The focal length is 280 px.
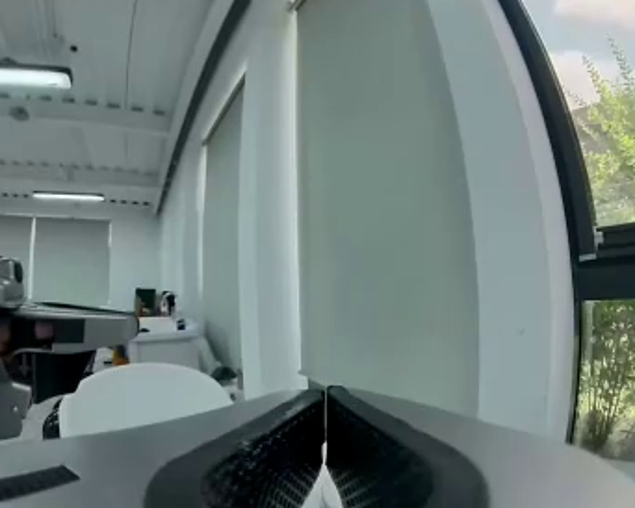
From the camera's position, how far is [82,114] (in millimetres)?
2672

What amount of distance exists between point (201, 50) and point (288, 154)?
67.15 inches

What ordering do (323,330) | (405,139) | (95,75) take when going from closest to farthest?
(405,139) → (323,330) → (95,75)

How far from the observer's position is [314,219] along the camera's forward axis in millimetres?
1145

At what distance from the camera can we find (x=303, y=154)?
1229 mm

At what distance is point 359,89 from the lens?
0.91m

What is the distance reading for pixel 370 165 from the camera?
34.05 inches

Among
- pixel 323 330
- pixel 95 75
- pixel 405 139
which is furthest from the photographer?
pixel 95 75

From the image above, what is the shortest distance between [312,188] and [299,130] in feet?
1.12

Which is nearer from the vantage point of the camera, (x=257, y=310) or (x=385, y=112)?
(x=385, y=112)

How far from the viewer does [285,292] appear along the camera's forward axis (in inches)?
47.77

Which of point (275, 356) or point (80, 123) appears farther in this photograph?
point (80, 123)

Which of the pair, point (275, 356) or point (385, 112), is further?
point (275, 356)

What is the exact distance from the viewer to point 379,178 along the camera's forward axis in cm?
82.9

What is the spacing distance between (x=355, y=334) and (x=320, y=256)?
1.116 ft

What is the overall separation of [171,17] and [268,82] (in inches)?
61.47

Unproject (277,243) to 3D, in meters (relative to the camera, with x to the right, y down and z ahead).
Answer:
(-0.175, -0.044, 1.219)

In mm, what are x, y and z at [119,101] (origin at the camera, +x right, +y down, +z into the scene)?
(-2421, -1859, 2750)

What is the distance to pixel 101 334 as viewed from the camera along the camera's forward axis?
0.20 meters

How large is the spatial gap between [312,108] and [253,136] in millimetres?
321

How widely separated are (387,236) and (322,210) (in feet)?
1.20

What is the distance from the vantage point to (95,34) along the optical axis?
5.736ft

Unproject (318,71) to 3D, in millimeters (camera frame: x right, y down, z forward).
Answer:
(3, -846, 1156)
